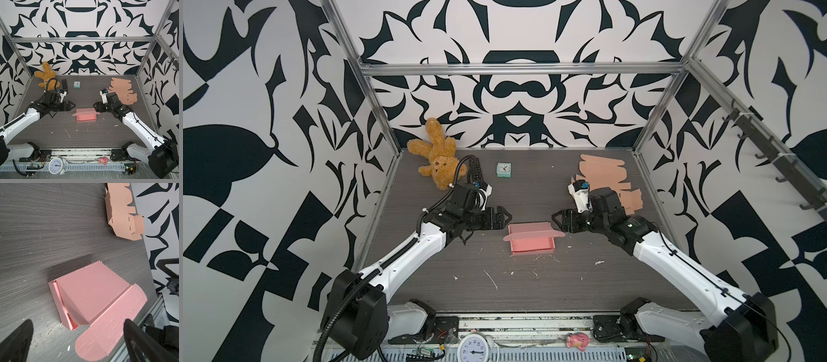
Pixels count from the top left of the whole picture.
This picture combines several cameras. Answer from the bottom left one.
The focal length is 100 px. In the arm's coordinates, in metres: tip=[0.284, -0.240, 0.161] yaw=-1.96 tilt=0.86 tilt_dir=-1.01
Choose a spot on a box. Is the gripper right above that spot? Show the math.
Box: at (91, 294)
Spot straight below the gripper: (36, 306)
Error right in the image: about 0.077 m
Error up in the image: about 0.024 m
Image right, in the arm's axes = (cos(yaw), sin(yaw)) = (cos(-1.96), sin(-1.96)) = (-0.379, -0.925)
Image up, in the arm's axes = (-sin(yaw), cos(yaw)) = (0.925, -0.379)
Move = error right * image right + error up * image up = 0.077 * (-0.379, -0.925) + 0.024 * (0.925, -0.379) = (-0.007, -0.080) m
Target = tip + move = (0.284, -0.240) + (-0.007, -0.080) = (0.277, -0.320) m
Length of the move = sqrt((-0.007)^2 + (-0.080)^2) = 0.080 m
Lined up (within 0.02 m)? 0.080 >= 0.02, so no
